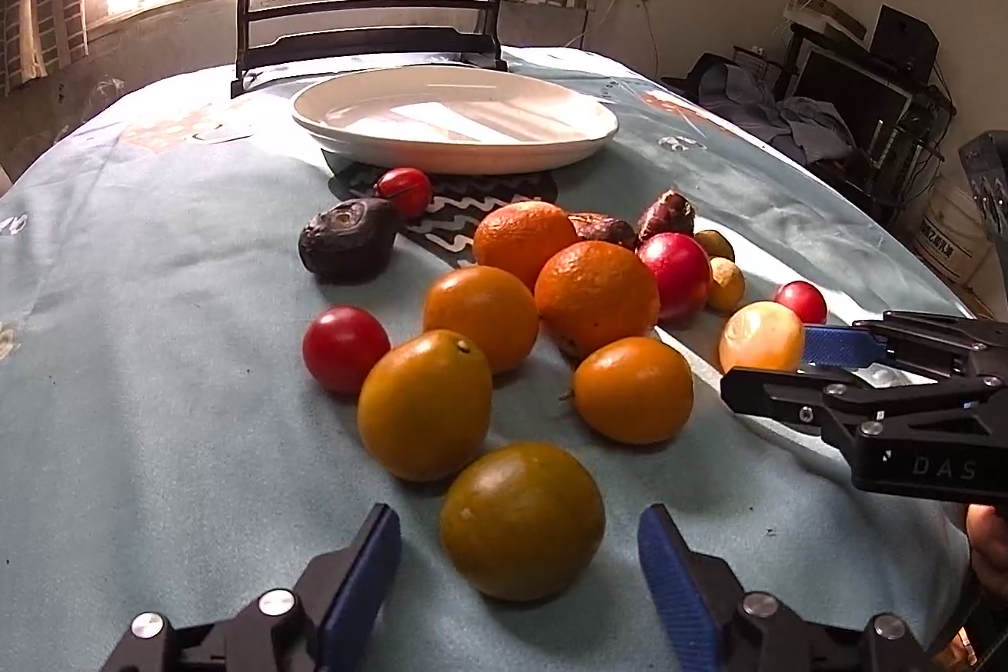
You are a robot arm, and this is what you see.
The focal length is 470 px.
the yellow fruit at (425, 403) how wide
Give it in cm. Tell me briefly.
I'd put it at 3.5 cm.

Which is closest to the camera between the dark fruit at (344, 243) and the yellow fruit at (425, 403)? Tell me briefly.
The closer one is the yellow fruit.

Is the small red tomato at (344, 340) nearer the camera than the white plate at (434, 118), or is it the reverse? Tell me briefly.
Looks like the small red tomato.

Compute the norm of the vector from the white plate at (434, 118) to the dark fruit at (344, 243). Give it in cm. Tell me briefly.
Best guess: 23.2 cm.

